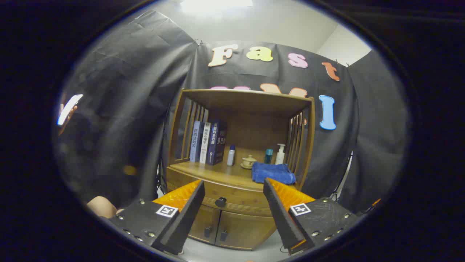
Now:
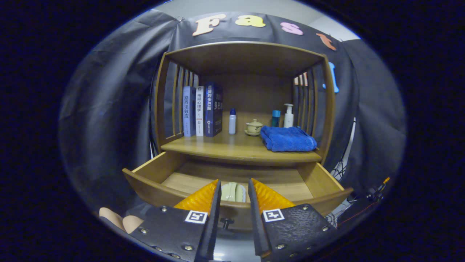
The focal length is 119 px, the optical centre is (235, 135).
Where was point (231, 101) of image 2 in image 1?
[234, 136]
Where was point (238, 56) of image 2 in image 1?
[241, 101]
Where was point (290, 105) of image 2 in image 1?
[282, 145]
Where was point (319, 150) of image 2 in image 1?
[297, 183]
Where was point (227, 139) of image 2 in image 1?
[224, 169]
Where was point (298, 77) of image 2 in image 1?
[293, 118]
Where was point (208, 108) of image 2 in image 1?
[212, 142]
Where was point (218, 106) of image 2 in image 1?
[221, 141]
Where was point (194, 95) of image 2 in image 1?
[202, 129]
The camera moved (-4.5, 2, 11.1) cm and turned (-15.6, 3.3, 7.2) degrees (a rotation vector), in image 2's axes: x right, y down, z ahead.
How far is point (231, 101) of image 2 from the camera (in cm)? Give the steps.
Same point in image 1: (234, 136)
Lens distortion: too large to triangulate
Estimated depth ≈ 62.3 cm
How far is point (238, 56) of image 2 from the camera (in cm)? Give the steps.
Same point in image 1: (241, 101)
Lens distortion: too large to triangulate
Estimated depth ≈ 35.5 cm
